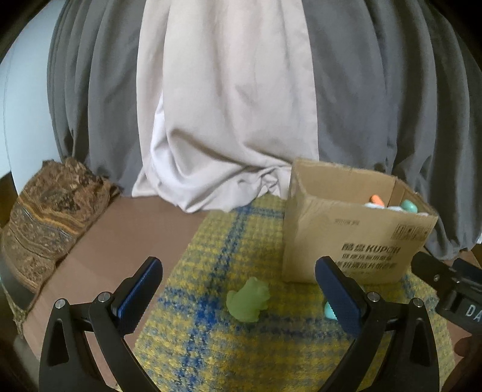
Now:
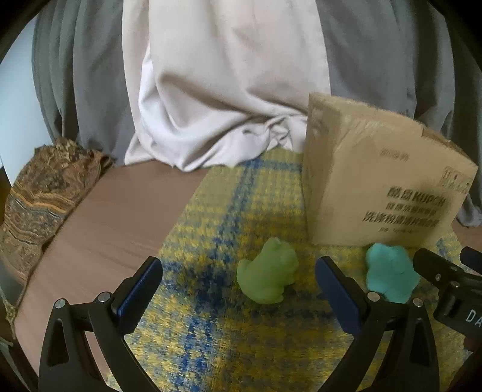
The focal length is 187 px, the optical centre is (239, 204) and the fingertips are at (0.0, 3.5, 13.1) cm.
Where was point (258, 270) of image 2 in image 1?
[241, 299]
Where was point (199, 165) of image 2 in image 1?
[199, 208]
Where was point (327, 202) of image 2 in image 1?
[294, 254]
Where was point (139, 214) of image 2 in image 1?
[148, 247]
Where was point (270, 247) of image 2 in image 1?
[250, 283]
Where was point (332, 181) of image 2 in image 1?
[297, 242]
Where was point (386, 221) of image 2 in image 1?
[344, 266]
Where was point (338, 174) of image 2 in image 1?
[301, 236]
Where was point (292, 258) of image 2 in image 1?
[265, 292]
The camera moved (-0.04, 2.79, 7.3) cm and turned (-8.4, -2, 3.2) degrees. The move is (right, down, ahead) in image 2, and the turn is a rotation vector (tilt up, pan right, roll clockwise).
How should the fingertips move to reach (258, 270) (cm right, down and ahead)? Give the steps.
In image 1: (241, 299)
Lens distortion: small
With the camera's turn undone = (241, 299) rotated by (8.4, 2, -3.2) degrees = (251, 266)
Shift in x = 251 - 258 = -7 px, too small to triangulate
Depth ≈ 15.6 cm
Right of the camera ≈ 1.7 cm
Down from the camera ≈ 5.8 cm
Offset = (right, down, depth) - fingertips = (1.7, 5.8, 15.6) - (0.0, 3.5, 13.1) = (1.7, 2.3, 2.5) cm
Is that point where the fingertips would close? no
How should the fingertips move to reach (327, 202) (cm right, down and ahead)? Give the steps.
In image 1: (294, 254)
Lens distortion: too large to triangulate
Depth ≈ 16.1 cm
Right of the camera ≈ 8.2 cm
Down from the camera ≈ -0.2 cm
Offset = (right, down, depth) - fingertips = (8.2, -0.2, 16.1) - (0.0, 3.5, 13.1) = (8.2, -3.7, 3.0) cm
Is that point where the fingertips would close? no
